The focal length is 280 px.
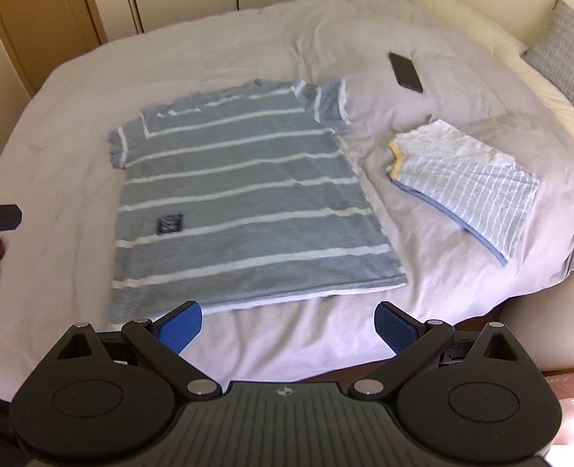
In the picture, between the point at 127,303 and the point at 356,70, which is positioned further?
the point at 356,70

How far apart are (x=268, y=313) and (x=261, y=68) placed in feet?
2.293

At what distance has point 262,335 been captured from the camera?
0.397 metres

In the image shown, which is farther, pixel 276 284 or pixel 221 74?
pixel 221 74

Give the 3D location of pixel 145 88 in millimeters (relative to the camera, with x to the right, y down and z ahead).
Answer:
(-436, -454, 727)

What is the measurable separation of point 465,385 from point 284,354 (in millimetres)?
372

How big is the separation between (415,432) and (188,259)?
0.446 m

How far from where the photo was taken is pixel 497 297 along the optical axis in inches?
18.65

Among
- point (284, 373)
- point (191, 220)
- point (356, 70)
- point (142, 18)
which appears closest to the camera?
point (284, 373)

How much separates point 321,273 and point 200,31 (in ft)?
3.673

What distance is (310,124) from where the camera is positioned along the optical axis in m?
0.623

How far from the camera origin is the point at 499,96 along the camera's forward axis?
0.632 m

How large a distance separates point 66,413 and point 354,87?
0.752 m

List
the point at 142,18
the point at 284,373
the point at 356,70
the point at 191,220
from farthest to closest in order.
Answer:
the point at 142,18, the point at 356,70, the point at 191,220, the point at 284,373

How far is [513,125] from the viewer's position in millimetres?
569

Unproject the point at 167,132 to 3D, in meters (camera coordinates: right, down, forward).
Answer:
(-0.288, -0.246, 0.620)

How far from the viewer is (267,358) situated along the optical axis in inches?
15.34

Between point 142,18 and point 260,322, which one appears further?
point 142,18

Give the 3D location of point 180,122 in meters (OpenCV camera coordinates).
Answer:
(-0.265, -0.280, 0.639)

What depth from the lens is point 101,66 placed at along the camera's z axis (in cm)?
84.8

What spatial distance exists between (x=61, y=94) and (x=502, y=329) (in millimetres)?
1342

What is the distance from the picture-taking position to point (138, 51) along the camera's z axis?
88.2 cm

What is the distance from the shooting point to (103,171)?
569 mm
